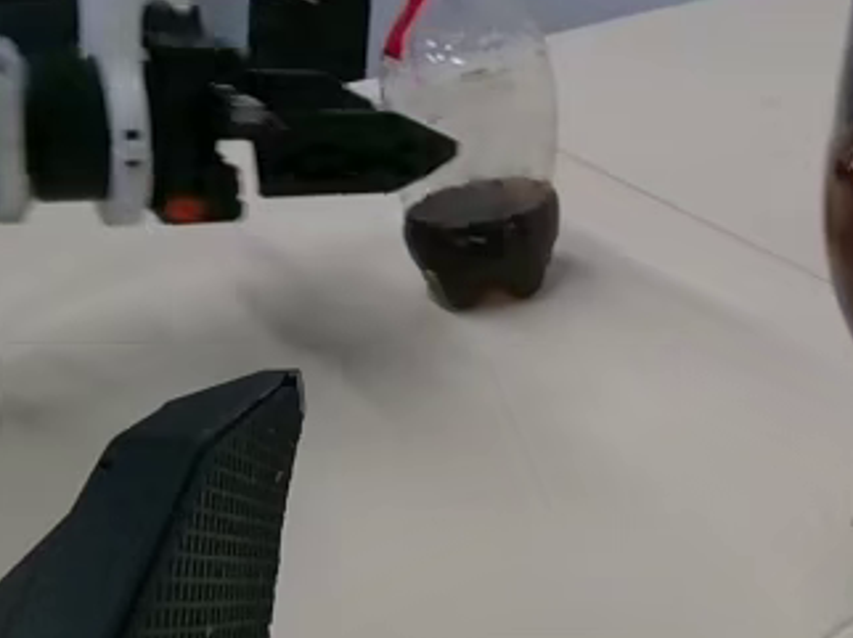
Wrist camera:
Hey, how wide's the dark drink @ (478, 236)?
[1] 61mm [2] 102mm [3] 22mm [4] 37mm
[1] 61mm
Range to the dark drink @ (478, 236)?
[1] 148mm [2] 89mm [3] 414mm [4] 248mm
[3] 414mm
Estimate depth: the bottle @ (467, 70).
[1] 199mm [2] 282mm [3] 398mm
[3] 398mm
